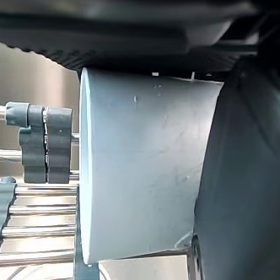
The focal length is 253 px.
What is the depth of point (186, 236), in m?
0.08
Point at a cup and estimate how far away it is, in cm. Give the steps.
Pixel: (138, 172)
Endpoints: (134, 257), (152, 77)
Apparent size = √((152 − 134)² + (257 − 77)²) = 181 px
Real size ≈ 5.8 cm
Distance from the camera = focal length × real size / apparent size = 253 × 5.8 / 181 = 8.1 cm
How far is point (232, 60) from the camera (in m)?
0.07
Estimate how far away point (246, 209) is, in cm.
5.5
